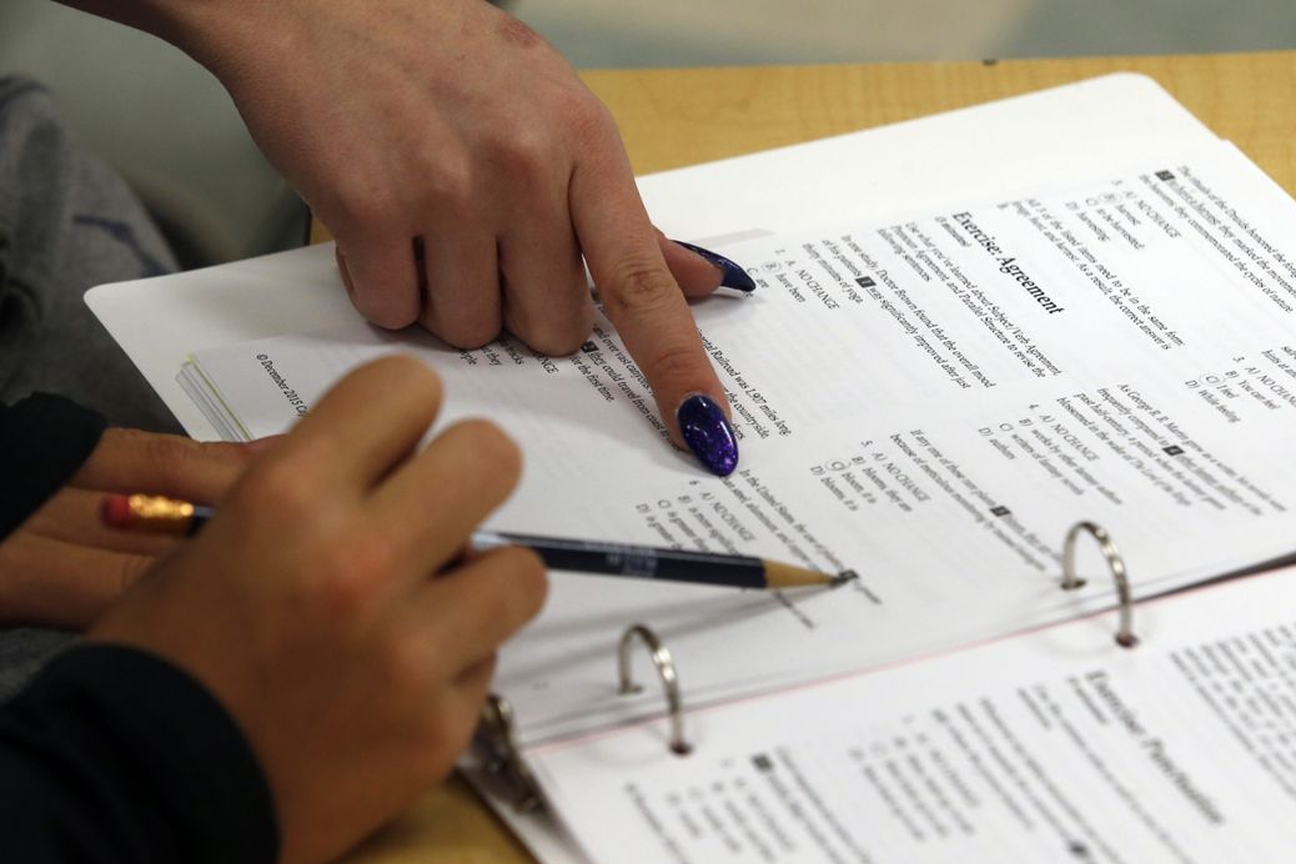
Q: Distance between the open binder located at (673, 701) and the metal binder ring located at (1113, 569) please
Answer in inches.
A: 4.1
